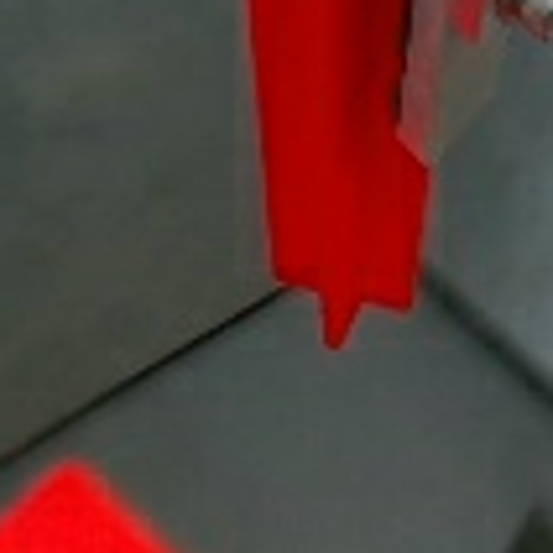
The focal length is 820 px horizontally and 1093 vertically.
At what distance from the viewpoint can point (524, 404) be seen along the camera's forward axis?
58.2cm

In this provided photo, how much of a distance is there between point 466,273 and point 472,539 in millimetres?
180

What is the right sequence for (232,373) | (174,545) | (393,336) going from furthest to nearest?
(393,336) → (232,373) → (174,545)

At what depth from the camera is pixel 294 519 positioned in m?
0.473

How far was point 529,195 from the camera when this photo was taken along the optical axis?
0.624 m

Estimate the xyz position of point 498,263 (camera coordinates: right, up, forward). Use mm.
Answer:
(169, 8, 620)

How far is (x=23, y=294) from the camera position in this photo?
0.457 meters

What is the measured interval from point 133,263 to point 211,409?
0.083 meters

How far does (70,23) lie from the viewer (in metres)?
0.485

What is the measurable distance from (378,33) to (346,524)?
379 mm

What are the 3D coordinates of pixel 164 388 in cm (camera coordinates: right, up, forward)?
(-6.8, -5.1, 51.1)

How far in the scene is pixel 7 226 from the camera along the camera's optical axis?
452 millimetres

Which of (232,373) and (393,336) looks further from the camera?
(393,336)

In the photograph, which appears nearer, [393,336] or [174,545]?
[174,545]

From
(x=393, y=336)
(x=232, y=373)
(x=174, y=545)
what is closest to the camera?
(x=174, y=545)

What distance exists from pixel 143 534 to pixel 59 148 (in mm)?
184

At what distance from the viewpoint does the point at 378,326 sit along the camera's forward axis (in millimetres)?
596

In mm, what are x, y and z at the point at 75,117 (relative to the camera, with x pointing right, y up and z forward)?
(-119, 71, 484)

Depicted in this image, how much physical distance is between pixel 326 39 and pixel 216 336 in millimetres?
433

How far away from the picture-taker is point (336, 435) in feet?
1.710

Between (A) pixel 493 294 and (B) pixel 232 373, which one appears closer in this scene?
(B) pixel 232 373

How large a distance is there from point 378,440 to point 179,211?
0.168 meters

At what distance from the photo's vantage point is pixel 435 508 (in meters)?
0.502
